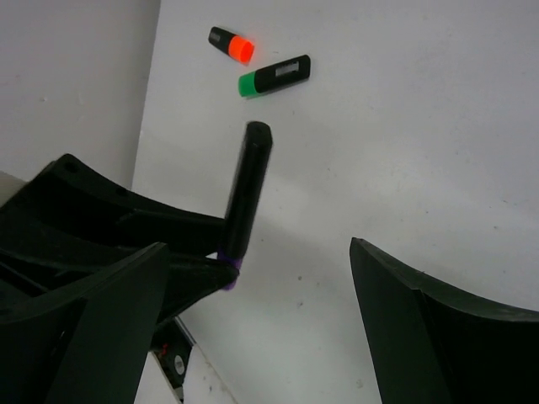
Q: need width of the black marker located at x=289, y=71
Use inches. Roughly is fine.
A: I'd put it at 1 in.
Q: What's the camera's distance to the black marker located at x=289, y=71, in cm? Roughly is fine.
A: Roughly 34 cm.
